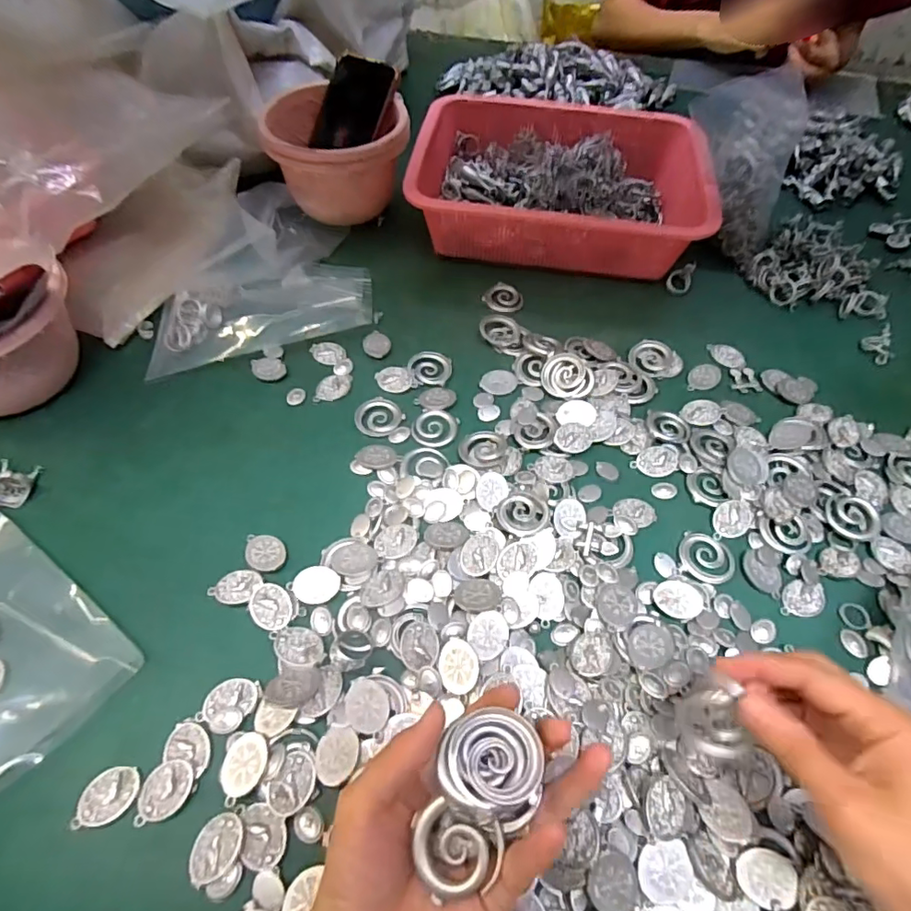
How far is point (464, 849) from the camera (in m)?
0.230
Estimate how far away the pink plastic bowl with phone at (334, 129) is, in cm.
58.3
